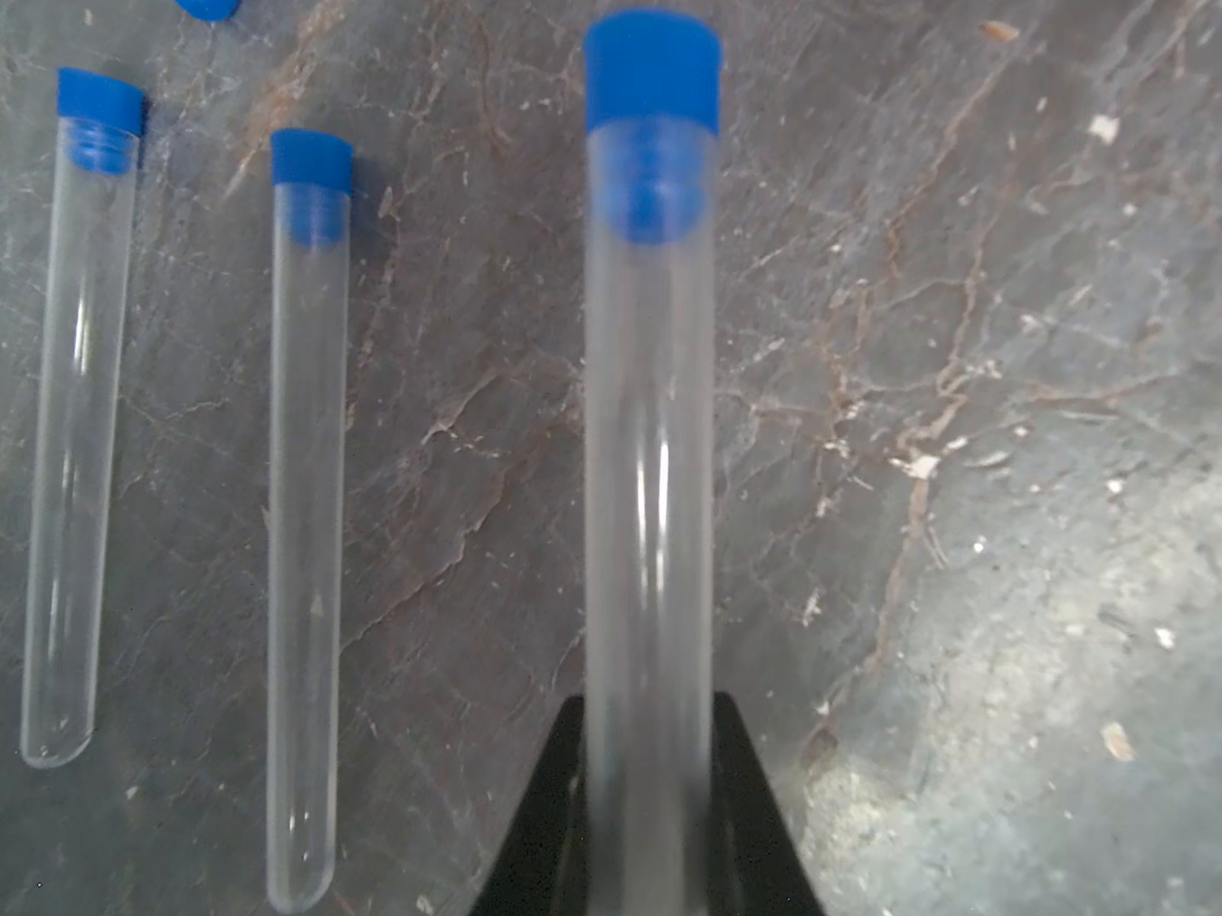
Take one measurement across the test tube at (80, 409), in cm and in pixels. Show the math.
Real size ≈ 16.5 cm
Edges: (58, 765), (102, 76)
Size in pixels = √((102 - 58)² + (765 - 76)²) = 690 px
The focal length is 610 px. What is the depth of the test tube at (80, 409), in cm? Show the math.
Depth = focal length · real size / size in pixels = 610 · 16.5 / 690 = 14.6 cm
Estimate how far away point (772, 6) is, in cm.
11.9
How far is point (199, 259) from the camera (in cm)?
15.0
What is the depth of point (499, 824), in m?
0.131
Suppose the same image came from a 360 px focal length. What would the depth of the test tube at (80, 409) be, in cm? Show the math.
Depth = focal length · real size / size in pixels = 360 · 16.5 / 690 = 8.6 cm
